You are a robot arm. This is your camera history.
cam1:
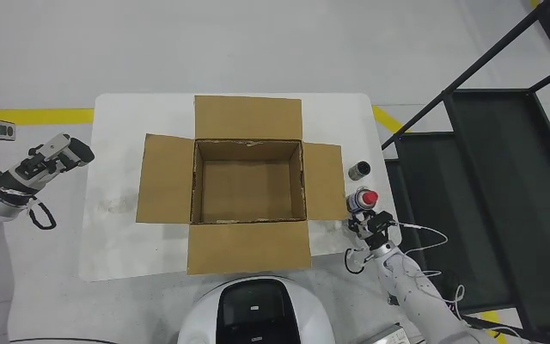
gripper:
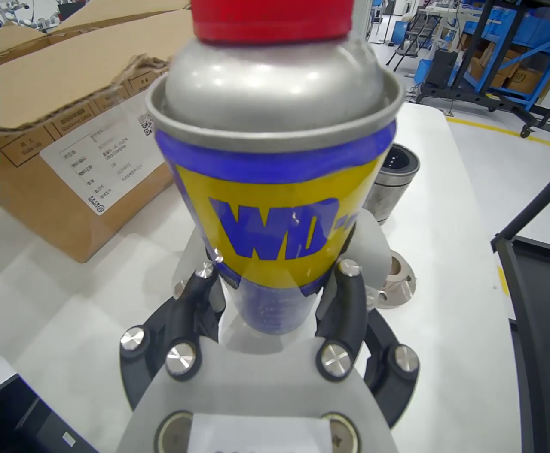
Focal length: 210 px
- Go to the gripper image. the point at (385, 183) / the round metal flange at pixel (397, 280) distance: 7.7 cm.
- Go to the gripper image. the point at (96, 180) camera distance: 18.2 cm.
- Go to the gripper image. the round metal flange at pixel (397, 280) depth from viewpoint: 15.0 cm.
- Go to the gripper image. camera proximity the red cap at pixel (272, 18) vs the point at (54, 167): The red cap at pixel (272, 18).
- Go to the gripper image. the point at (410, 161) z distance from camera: 16.8 cm.
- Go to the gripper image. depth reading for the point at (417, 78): 239.7 cm.
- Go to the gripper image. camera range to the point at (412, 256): 18.5 cm.
